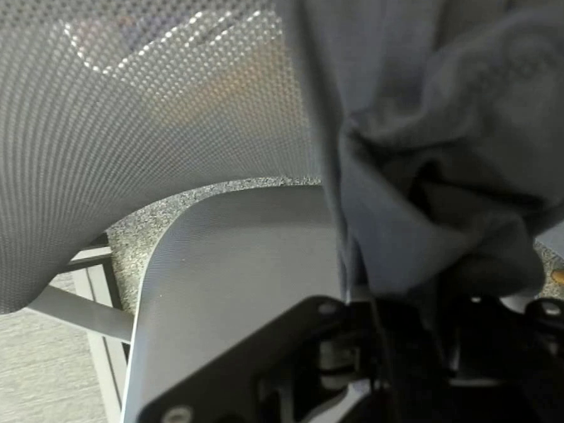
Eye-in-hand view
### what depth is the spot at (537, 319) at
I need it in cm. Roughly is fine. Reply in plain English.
Somewhere near 11 centimeters.

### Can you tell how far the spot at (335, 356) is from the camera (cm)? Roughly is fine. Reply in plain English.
Estimated at 12 centimeters.

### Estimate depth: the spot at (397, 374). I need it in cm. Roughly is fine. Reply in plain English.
Close to 9 centimeters.

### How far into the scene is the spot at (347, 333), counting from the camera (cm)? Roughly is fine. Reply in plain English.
The depth is 12 centimeters.

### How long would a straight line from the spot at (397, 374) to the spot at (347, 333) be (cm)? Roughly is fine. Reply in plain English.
Approximately 3 centimeters.

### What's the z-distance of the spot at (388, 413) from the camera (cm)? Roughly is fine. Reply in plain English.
8 centimeters from the camera.

